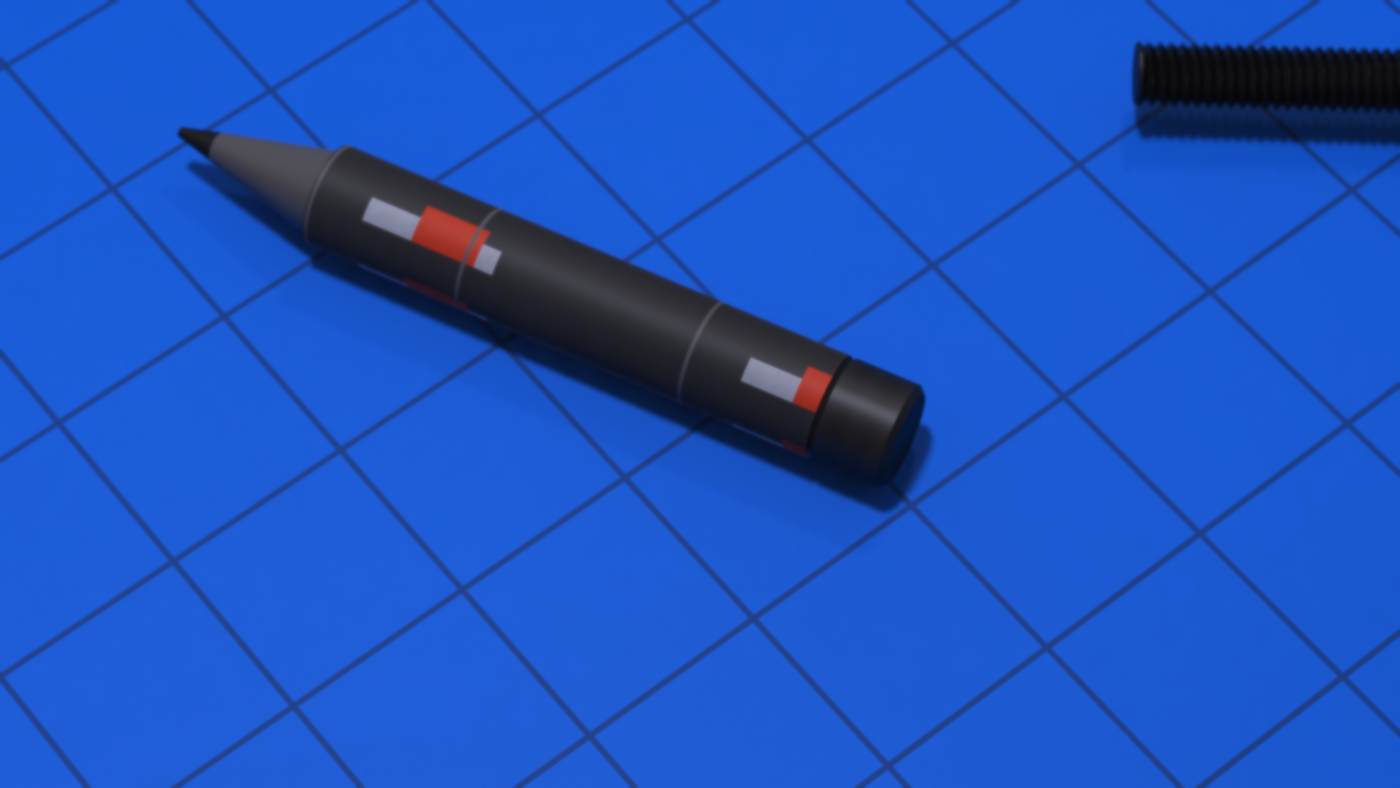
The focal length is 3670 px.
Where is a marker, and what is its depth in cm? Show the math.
Location: (583, 302)
Opposite edges: (180, 129), (912, 442)
Size in the image = √((912 − 180)² + (442 − 129)²) = 796 px
True size ≈ 11.9 cm
Depth = focal length × true size ÷ size in the image = 3670 × 11.9 ÷ 796 = 54.9 cm
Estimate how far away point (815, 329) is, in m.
0.535
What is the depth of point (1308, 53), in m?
0.544
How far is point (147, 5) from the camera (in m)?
0.565
